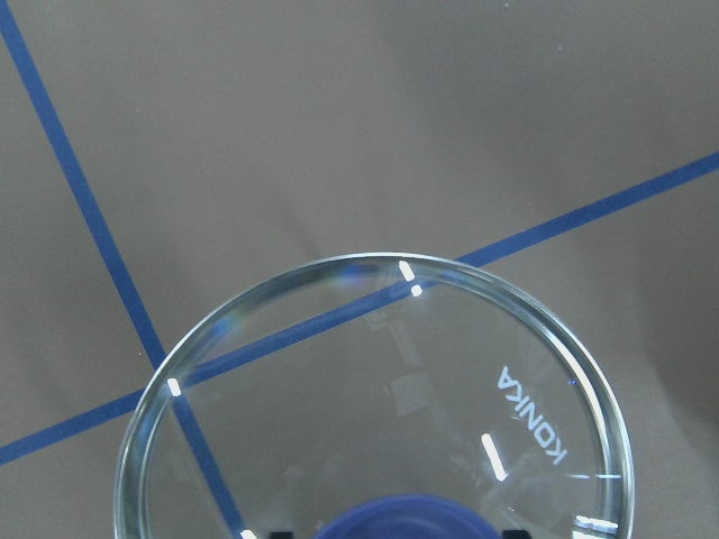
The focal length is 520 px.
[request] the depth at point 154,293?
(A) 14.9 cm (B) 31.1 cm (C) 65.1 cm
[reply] (B) 31.1 cm
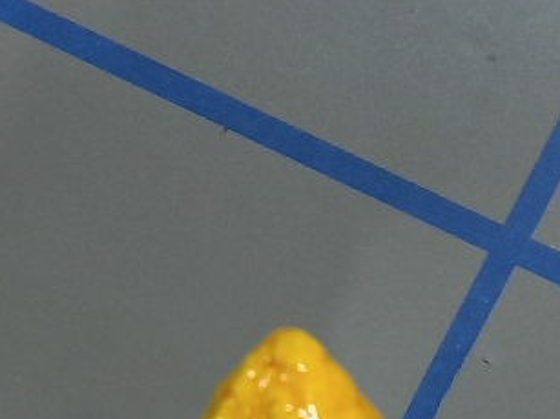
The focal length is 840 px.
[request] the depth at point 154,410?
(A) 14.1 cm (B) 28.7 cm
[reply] (B) 28.7 cm
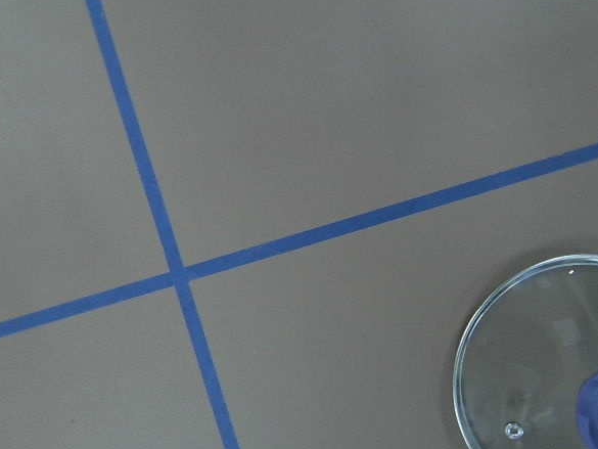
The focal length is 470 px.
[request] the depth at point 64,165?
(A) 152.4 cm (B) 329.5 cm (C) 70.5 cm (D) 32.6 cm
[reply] (D) 32.6 cm
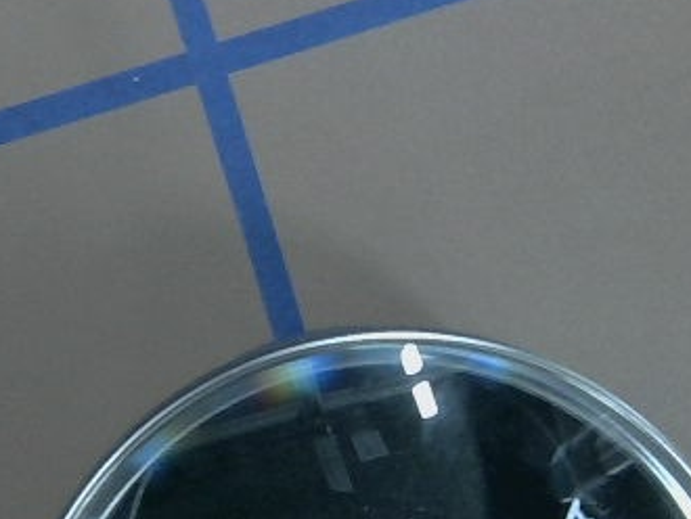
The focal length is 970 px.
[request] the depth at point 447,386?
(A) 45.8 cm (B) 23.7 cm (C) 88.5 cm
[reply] (B) 23.7 cm
